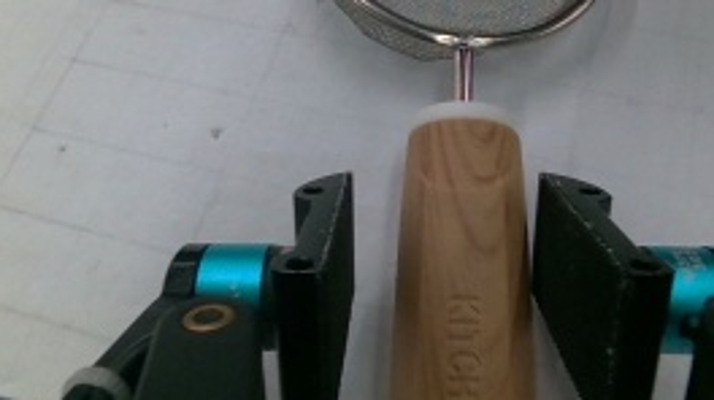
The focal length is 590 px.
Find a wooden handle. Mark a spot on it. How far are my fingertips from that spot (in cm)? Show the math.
Where the fingertips would meet: at (439, 233), depth: about 11.4 cm
Wooden handle: at (463, 393), depth: about 7.8 cm
Ahead = object depth - fingertip depth = 7.8 - 11.4 = -3.6 cm
Right of the fingertips: about 0.0 cm
Down from the fingertips: about 1.9 cm
Straight-line distance = sqrt(ahead^2 + right^2 + down^2) = sqrt((-3.6)^2 + 0.0^2 + 1.9^2) = 4.1 cm
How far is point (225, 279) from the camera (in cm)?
7.5
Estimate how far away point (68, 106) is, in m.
0.137
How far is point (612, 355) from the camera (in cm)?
7.2
